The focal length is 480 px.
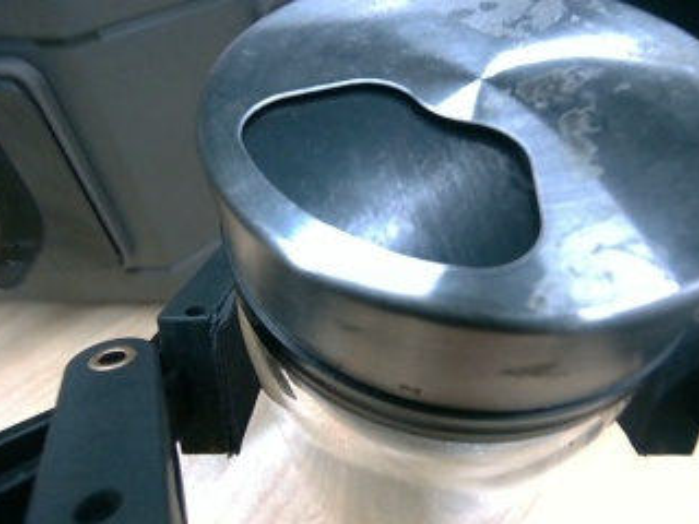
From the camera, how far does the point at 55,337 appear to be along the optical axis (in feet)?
0.672

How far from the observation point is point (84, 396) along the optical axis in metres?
0.065

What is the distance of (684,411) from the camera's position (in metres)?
0.075

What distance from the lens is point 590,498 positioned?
0.145 m

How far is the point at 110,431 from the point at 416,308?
4.1cm

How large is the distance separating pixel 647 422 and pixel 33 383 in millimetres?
207

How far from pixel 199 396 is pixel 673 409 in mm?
79

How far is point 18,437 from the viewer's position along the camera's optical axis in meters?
0.071

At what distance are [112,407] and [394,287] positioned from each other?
42 millimetres

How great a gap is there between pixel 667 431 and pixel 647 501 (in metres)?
0.093

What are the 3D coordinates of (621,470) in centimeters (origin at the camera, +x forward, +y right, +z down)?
(15.0, 9.0, 6.9)

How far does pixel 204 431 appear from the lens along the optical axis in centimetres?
8.5

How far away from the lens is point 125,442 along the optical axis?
0.192 ft

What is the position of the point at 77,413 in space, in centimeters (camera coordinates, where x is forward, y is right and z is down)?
(6.3, -3.5, 1.9)

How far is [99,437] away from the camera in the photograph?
2.32 inches

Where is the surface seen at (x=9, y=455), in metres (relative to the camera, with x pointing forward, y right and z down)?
(0.071, -0.048, 0.028)

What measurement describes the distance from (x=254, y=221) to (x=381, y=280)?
0.016 metres

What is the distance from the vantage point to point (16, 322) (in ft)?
0.693
